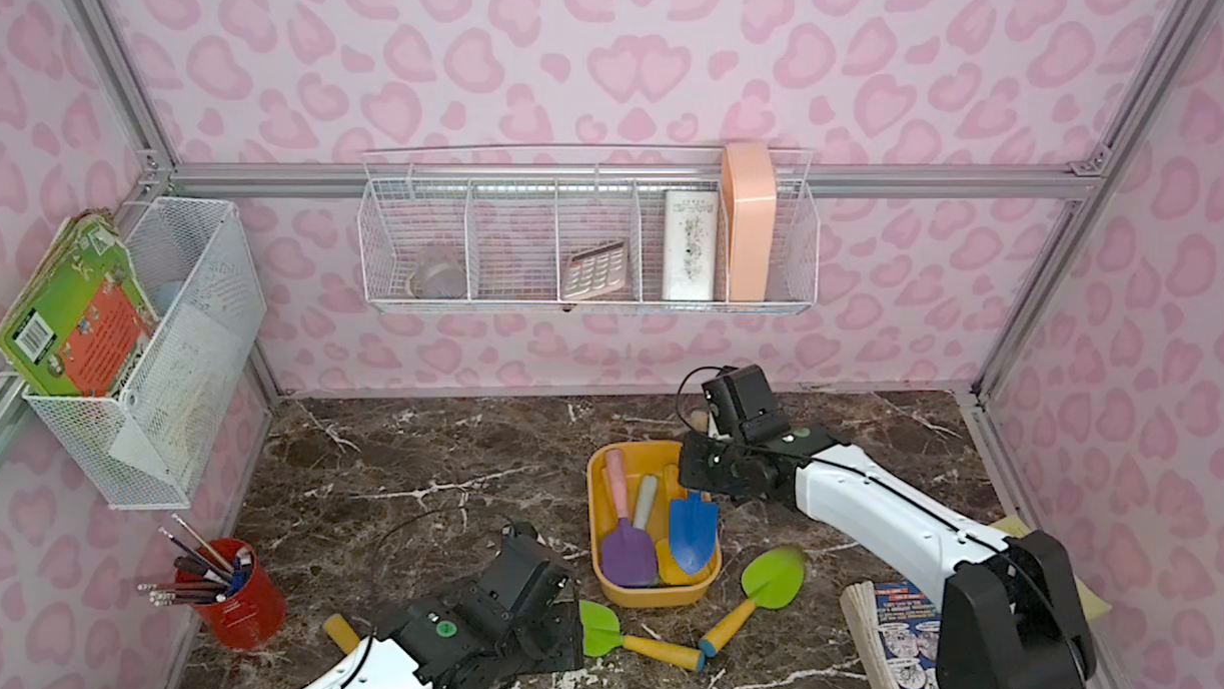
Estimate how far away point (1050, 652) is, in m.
0.53
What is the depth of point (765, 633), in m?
0.96
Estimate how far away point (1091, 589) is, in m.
1.00
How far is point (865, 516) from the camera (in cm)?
61.3
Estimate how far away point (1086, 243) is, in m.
1.03
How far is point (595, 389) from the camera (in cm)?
125.7
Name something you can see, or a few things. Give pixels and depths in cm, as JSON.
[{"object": "purple shovel pink handle", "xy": [630, 557], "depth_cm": 101.6}, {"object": "green shovel yellow handle", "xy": [772, 578], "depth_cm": 101.3}, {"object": "white box on shelf", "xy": [690, 217], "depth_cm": 93.6}, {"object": "red pen cup", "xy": [242, 604], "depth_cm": 88.5}, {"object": "pink box on shelf", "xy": [752, 186], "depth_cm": 82.8}, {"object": "small calculator on shelf", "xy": [600, 268], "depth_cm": 96.0}]
